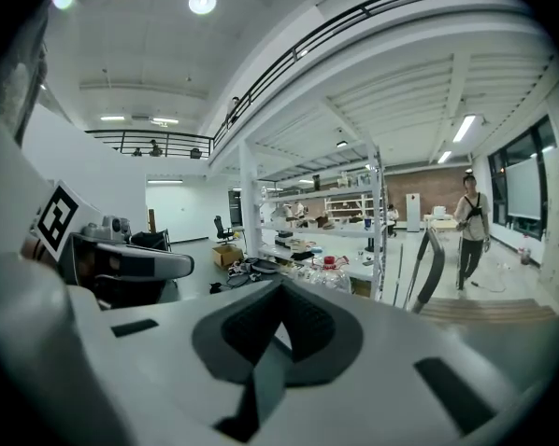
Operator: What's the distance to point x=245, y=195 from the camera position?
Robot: 2.47m
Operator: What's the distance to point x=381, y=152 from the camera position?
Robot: 3.39m
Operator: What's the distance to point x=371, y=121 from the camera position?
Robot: 2.03m
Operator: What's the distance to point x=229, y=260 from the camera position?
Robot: 2.39m
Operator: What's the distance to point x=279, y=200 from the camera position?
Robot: 1.98m
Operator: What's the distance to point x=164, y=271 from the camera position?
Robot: 0.12m
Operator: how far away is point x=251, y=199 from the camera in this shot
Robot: 2.48m
